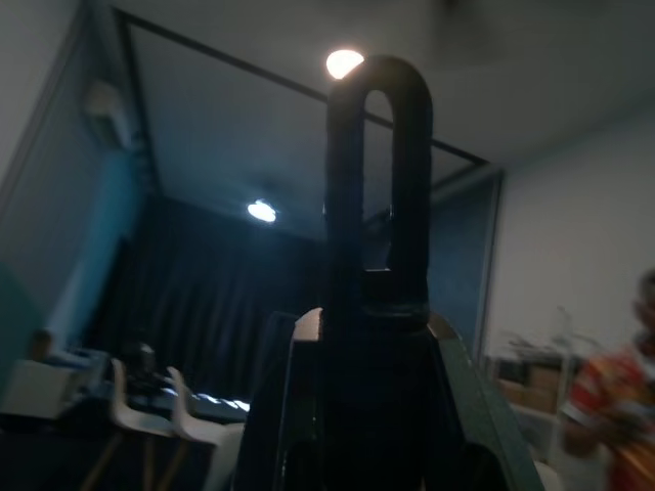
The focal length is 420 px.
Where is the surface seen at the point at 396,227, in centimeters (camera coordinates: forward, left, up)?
(8.3, -1.4, 0.3)

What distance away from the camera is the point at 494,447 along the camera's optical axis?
0.064m

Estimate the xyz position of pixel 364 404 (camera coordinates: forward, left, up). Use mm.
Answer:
(82, -7, -32)

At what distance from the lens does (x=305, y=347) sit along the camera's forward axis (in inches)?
3.15

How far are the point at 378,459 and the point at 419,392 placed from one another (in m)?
0.017

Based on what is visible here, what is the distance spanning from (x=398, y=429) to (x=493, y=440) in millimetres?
21

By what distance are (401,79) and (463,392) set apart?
0.058 meters

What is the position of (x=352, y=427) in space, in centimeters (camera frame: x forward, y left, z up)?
(8.2, -0.5, -3.7)

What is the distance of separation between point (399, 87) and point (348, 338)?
1.94 inches

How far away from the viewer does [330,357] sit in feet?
0.264

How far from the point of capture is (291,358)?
0.257ft

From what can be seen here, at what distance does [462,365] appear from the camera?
3.03 inches

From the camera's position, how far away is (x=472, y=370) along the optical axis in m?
0.077

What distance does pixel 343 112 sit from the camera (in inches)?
3.07

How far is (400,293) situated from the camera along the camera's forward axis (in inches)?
3.18

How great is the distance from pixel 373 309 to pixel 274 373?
0.074ft

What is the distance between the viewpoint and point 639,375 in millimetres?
1157
